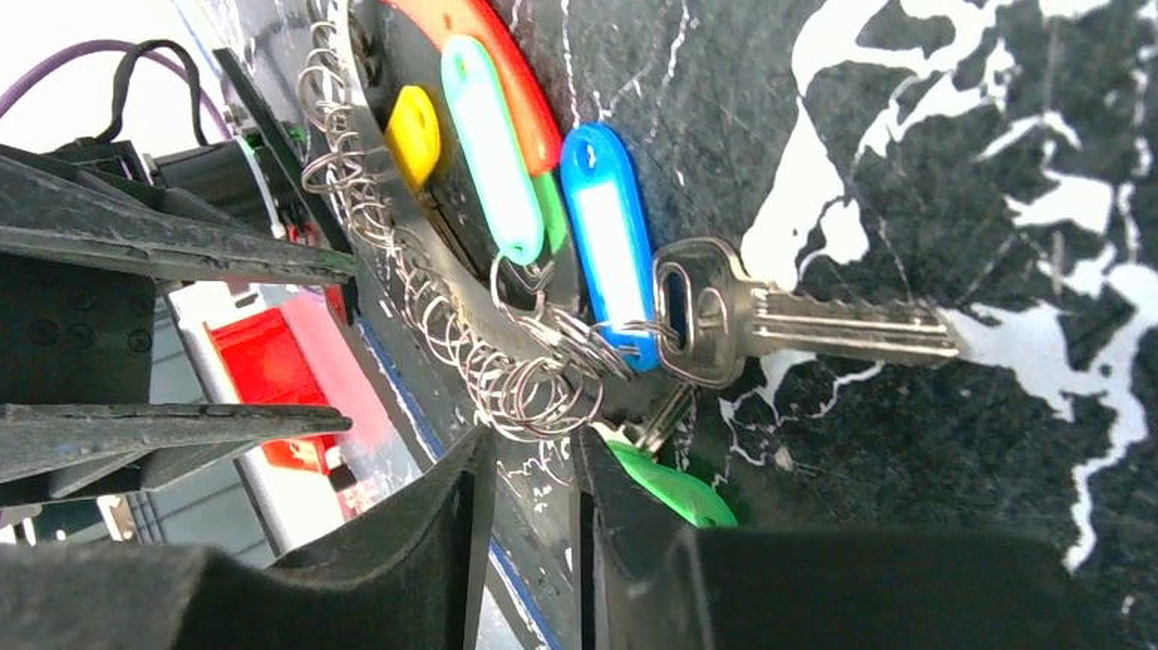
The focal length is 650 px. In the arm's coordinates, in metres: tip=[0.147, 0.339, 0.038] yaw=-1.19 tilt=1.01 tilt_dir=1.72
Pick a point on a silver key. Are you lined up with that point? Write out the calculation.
Silver key: pixel (747, 319)
Where the gripper would land if lowered vertically: (595, 407)
Offset right in the picture: about 0.038 m
Offset up in the picture: about 0.048 m
Picture right, in the arm's axes = (cos(yaw), sin(yaw)) = (cos(-1.19), sin(-1.19)) = (0.372, -0.928)
Picture up, in the arm's axes = (-sin(yaw), cos(yaw)) = (0.928, 0.372)
Move = offset right * picture right + offset up * picture up = 0.038 * (0.372, -0.928) + 0.048 * (0.928, 0.372) = (0.059, -0.017) m
New position = tip + move = (0.147, 0.339) + (0.059, -0.017) = (0.206, 0.322) m
Length of the move = sqrt(0.059^2 + (-0.017)^2) = 0.061 m
Lined up (within 0.02 m)? 0.061 >= 0.02, so no
